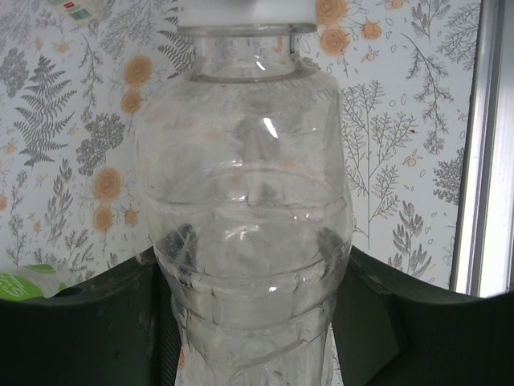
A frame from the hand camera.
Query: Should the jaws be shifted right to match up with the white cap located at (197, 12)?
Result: No
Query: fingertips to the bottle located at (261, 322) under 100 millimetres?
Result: Yes
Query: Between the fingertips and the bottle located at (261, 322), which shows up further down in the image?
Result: The bottle located at (261, 322)
